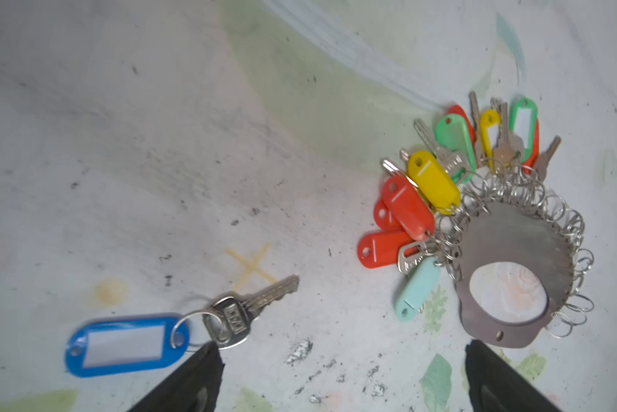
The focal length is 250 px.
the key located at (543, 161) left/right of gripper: Right.
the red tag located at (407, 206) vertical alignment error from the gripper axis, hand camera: Up 1.6 cm.
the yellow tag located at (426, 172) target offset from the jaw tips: Right 5.9 cm, up 3.4 cm, forward 10.5 cm.
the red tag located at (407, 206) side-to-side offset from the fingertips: Right 4.4 cm.
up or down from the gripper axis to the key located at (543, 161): Up.
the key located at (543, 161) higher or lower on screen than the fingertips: Higher.
